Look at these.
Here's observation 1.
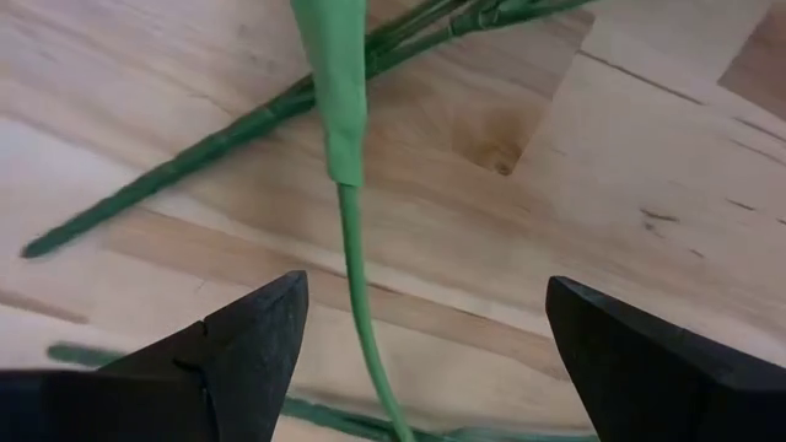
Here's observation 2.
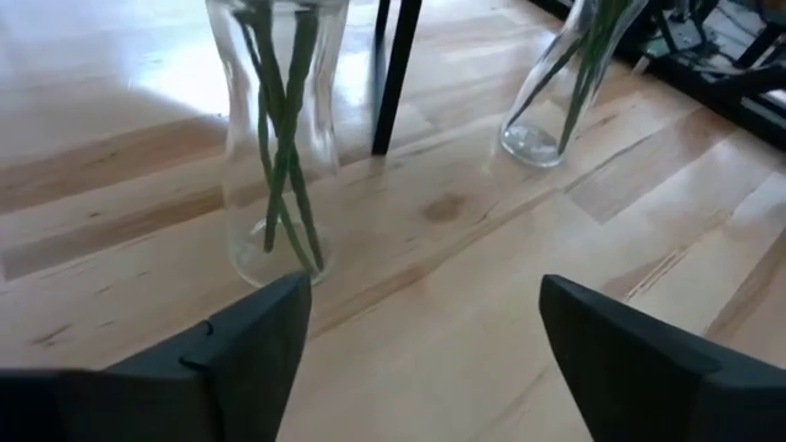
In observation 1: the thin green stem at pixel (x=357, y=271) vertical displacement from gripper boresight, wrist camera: 5 millimeters up
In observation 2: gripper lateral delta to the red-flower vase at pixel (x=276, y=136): 56 millimeters left
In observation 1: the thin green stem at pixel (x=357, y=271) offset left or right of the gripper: 21 millimeters left
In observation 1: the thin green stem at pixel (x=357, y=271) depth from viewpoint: 112 millimeters
